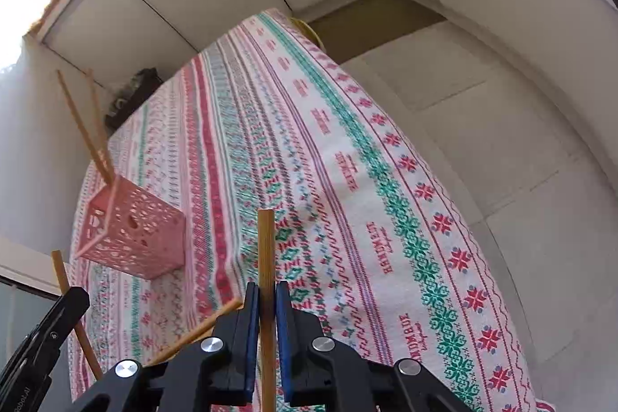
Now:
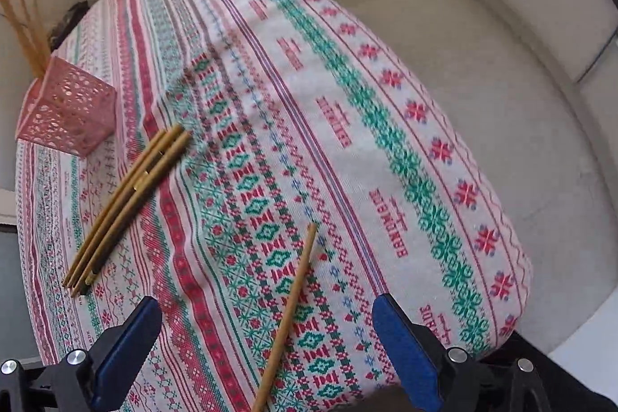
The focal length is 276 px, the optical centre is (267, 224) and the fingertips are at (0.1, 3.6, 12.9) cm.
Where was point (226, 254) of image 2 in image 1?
out of view
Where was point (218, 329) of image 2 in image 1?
out of view
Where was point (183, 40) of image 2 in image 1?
[260, 185]
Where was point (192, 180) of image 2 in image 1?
[264, 366]
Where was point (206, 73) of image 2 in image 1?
[287, 244]
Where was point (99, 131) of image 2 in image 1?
[166, 265]
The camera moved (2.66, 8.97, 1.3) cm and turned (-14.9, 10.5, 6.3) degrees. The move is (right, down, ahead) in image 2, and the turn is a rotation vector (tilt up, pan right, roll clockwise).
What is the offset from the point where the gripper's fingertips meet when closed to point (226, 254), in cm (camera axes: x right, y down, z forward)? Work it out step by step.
Match in image 1: out of view, so can't triangulate
Depth by eye ≈ 18.2 cm
Right of the camera = (x - centre x) * depth / focal length = (226 - 267) * 18.2 / 276 = -2.7 cm
Down from the camera = (y - centre y) * depth / focal length = (254 - 224) * 18.2 / 276 = 2.0 cm
From the fingertips = (right, down, depth) - fingertips = (-2.7, 2.0, 18.2) - (0.1, 3.6, 12.9) = (-2.8, -1.6, 5.3) cm
Is that point where the fingertips would close? no
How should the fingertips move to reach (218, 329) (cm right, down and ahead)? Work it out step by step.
Match in image 1: out of view, so can't triangulate
Depth by eye ≈ 18.0 cm
Right of the camera ≈ -3.4 cm
Down from the camera ≈ 7.3 cm
From the fingertips = (right, down, depth) - fingertips = (-3.4, 7.3, 18.0) - (0.1, 3.6, 12.9) = (-3.5, 3.7, 5.1) cm
Is that point where the fingertips would close? no
